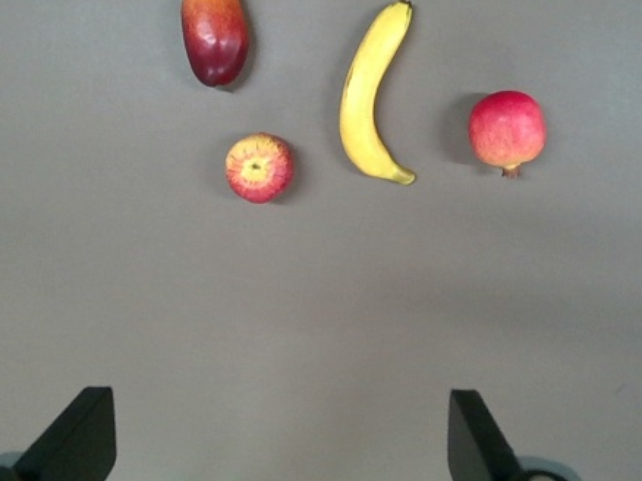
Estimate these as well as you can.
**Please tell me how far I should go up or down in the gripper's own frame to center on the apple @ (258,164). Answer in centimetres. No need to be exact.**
7 centimetres up

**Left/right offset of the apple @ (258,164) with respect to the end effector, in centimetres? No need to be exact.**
5 centimetres to the left

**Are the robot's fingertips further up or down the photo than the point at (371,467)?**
up

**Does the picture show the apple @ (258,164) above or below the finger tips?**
above

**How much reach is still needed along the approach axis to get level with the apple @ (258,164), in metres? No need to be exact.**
0.43 metres

